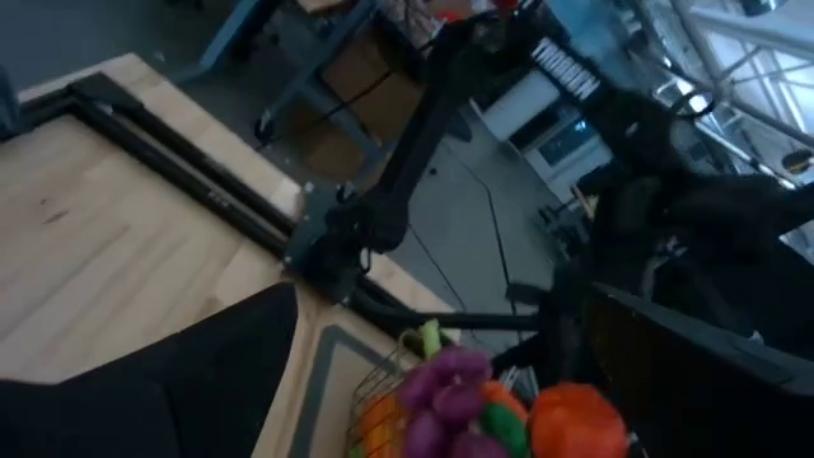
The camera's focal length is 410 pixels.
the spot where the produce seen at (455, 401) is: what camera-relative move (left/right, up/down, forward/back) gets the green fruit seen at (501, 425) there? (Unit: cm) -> left: 5.2, up: 4.3, back: 4.3
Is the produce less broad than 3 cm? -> no
